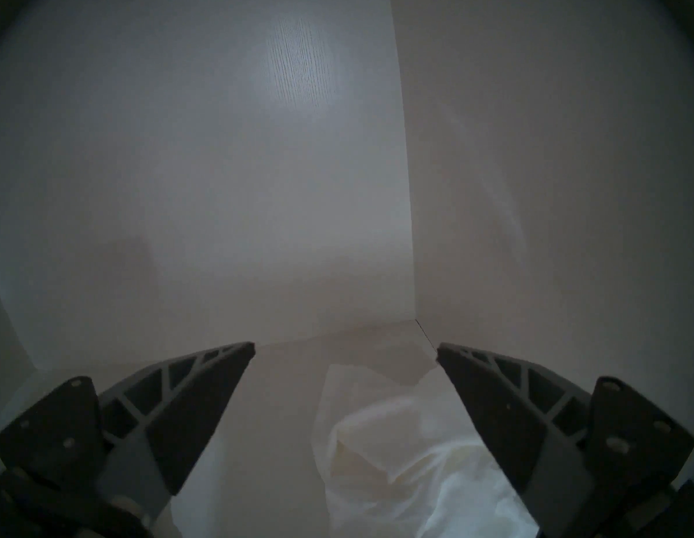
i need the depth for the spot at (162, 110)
approx. 15.2 inches
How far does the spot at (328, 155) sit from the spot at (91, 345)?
approx. 24.9 inches
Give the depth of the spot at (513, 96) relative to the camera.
approx. 7.7 inches
